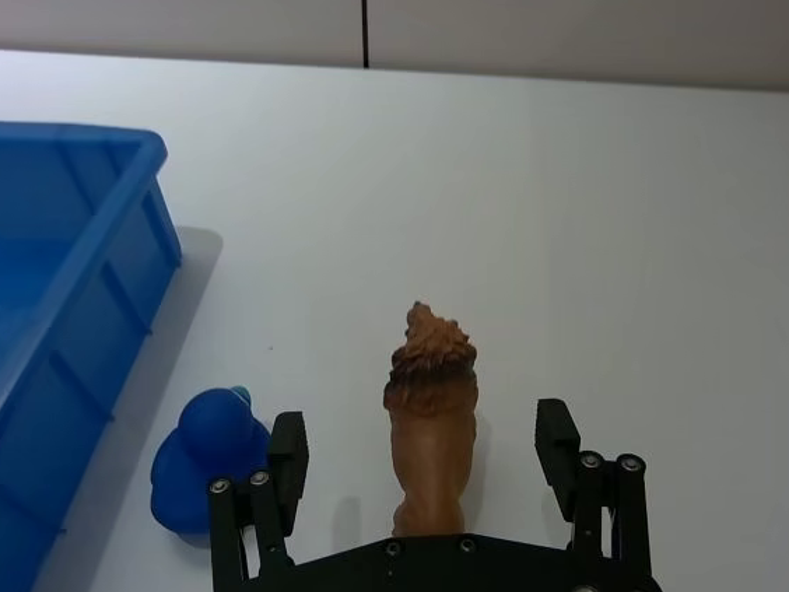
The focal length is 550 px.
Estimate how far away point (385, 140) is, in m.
0.391
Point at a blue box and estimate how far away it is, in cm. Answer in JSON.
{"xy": [69, 289], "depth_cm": 20.2}
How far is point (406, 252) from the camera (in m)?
0.318
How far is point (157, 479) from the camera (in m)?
0.200
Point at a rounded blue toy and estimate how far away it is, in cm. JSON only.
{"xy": [218, 440], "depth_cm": 19.4}
